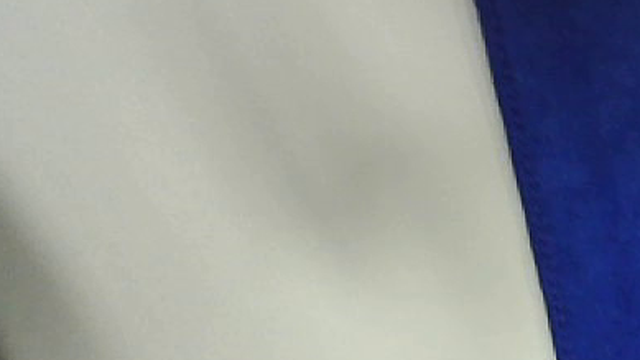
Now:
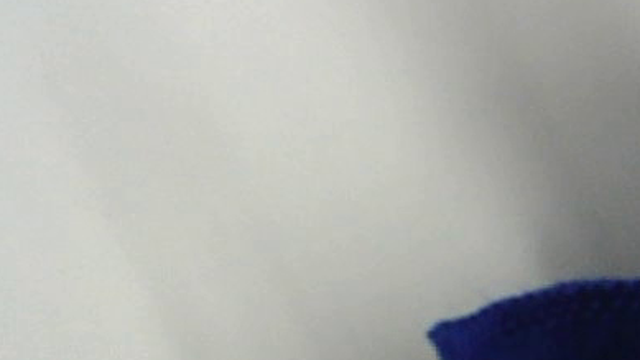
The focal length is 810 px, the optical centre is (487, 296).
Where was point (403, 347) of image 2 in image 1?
out of view
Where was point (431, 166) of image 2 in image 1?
out of view
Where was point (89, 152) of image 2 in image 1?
out of view
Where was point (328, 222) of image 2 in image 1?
out of view
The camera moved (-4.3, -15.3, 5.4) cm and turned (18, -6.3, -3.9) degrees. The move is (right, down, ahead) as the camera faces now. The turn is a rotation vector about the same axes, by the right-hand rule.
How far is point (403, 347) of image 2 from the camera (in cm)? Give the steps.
In image 1: out of view, so can't triangulate
Estimated depth ≈ 18.0 cm
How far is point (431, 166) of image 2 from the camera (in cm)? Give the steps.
In image 1: out of view, so can't triangulate
Estimated depth ≈ 17.9 cm
